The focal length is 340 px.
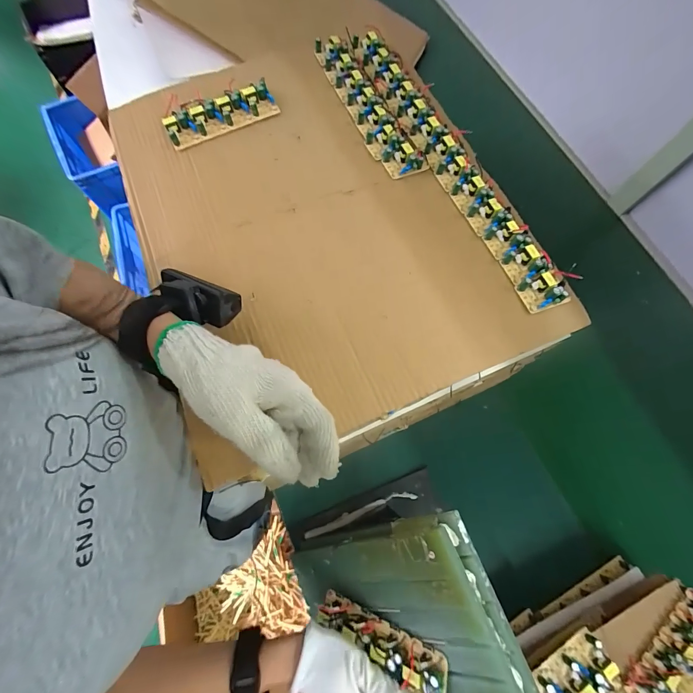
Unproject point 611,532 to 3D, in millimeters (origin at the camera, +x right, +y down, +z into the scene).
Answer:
(376, 265, 478)

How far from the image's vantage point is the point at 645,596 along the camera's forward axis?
1.274 ft

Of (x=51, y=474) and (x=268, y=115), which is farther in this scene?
(x=268, y=115)

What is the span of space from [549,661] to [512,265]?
1.403ft

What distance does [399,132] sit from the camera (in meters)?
0.41

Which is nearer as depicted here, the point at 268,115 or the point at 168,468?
the point at 168,468

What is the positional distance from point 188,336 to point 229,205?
0.718ft

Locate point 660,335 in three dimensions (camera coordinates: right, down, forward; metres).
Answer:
(0.572, -0.020, 0.612)

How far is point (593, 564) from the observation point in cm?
46.4

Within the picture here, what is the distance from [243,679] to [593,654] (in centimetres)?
36.1

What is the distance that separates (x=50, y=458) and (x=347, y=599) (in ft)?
1.04

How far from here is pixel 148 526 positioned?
231 mm

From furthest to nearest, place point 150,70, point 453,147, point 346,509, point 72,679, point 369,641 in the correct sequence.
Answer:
1. point 150,70
2. point 346,509
3. point 453,147
4. point 369,641
5. point 72,679

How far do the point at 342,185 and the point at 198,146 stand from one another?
0.19 meters

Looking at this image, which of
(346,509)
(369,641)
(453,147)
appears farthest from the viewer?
(346,509)

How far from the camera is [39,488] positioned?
185 millimetres

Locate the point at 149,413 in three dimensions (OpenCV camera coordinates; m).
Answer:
(-0.152, 0.051, 0.260)

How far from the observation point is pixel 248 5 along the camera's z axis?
0.67 m

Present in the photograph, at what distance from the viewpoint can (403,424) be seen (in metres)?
0.49

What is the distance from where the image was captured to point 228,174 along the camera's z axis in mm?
406

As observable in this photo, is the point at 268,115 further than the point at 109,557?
Yes

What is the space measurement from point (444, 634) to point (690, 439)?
0.64 metres

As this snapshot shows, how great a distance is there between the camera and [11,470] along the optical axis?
0.17m
